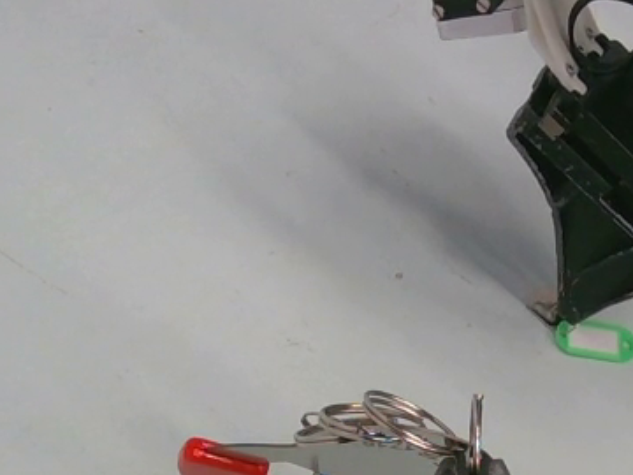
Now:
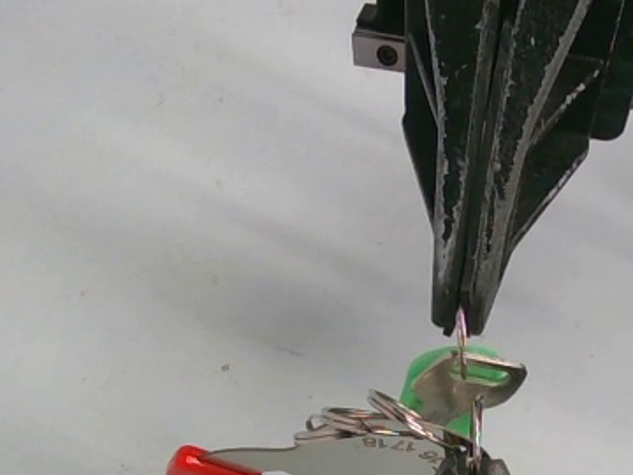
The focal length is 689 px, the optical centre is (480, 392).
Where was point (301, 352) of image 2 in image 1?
[470, 282]
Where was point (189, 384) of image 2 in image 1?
[362, 284]
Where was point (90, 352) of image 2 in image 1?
[283, 232]
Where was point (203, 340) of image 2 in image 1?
[384, 247]
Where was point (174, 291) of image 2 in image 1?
[369, 194]
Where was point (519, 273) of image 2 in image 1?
out of view
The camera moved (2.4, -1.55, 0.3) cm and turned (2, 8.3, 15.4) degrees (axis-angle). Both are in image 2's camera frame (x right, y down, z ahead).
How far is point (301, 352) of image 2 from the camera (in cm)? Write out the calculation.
Match in image 1: (470, 282)
Lens distortion: small
Without the rotation = (470, 282) rotated by (-2, -8.3, -15.4) degrees = (345, 325)
Parallax in x = 345 - 301 = 44 px
Pixels from centre = 345 - 480 = -135 px
Depth = (focal length * move right - pixels from centre * move ahead) / parallax = (689 * 2.4 - (-135) * 0.3) / 44 = (1653.6 - (-40.5)) / 44 = 1694.1 / 44 = 38.5 cm
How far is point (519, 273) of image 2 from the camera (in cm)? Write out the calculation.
Match in image 1: out of view, so can't triangulate
Depth ~ 44.5 cm
